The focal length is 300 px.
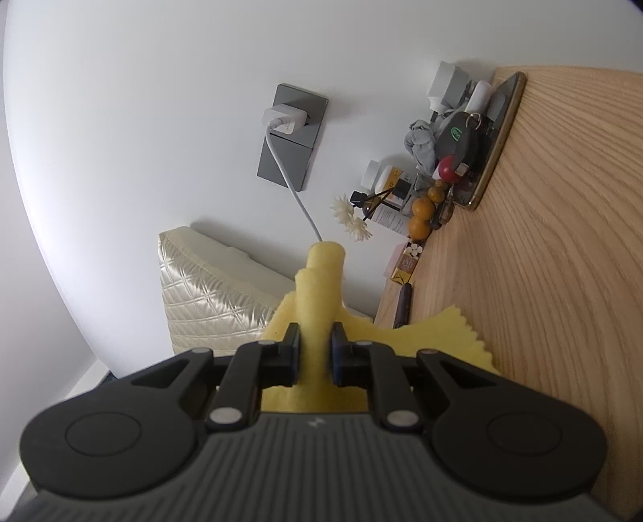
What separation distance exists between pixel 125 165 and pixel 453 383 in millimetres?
791

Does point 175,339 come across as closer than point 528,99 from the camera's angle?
No

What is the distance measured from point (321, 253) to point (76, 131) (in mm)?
907

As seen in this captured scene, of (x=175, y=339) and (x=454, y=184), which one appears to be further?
(x=175, y=339)

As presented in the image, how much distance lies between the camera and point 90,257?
0.969 m

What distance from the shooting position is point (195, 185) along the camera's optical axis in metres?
0.581

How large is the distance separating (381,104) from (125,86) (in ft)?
1.796

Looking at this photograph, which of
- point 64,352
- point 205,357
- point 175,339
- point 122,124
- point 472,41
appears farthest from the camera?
point 64,352

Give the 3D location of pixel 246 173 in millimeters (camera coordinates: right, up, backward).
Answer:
(-120, 155, -523)

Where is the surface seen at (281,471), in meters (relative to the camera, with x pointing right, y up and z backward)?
(-0.005, -0.035, -0.040)

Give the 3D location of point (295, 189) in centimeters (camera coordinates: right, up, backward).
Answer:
(-2.9, 11.8, -50.3)

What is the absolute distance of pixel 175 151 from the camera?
1.789ft

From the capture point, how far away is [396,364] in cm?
7.8

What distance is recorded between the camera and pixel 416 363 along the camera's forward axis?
8.3 cm

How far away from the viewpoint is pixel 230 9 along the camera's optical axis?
34.3 centimetres

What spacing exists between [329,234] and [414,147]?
9.50 inches

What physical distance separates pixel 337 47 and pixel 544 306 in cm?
41.0

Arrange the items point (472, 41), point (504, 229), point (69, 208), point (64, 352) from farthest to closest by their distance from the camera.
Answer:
point (64, 352) > point (69, 208) > point (472, 41) > point (504, 229)

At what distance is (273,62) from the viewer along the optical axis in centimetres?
38.6

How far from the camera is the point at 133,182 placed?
2.101 feet

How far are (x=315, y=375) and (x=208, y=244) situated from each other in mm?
558

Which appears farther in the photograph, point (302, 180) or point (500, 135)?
point (302, 180)

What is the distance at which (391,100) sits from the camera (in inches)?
14.47
